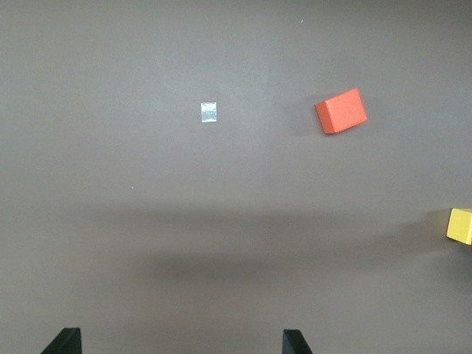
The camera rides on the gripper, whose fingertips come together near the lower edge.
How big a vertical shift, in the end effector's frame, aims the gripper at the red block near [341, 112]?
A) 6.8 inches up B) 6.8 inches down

A) 6.8 inches up

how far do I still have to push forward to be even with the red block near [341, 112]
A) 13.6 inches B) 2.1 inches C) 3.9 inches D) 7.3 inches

A) 13.6 inches

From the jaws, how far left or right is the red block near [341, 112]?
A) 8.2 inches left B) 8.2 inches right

B) 8.2 inches right

